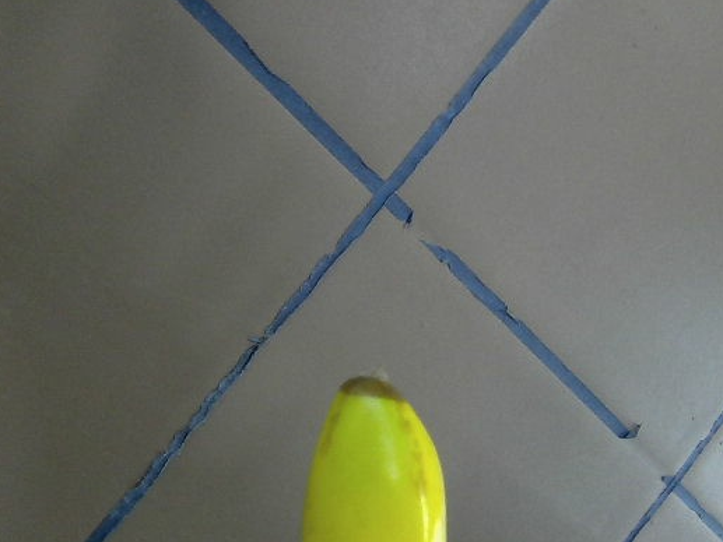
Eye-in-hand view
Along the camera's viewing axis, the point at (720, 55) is 0.457 m out.
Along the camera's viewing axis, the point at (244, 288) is 0.349 m out.
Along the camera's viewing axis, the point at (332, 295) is 0.373 m out.
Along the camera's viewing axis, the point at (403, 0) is 0.347 m out.
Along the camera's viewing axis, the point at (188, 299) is 0.337 m out.
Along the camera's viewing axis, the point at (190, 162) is 0.321 m out.
